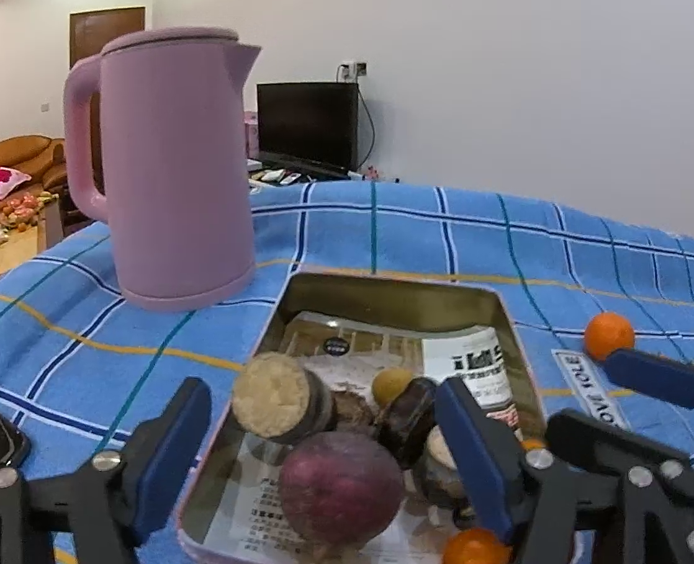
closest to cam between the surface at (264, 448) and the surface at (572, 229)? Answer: surface at (264, 448)
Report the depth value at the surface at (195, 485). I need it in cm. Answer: 11.7
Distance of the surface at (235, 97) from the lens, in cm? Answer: 26.9
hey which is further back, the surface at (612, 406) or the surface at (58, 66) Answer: surface at (58, 66)
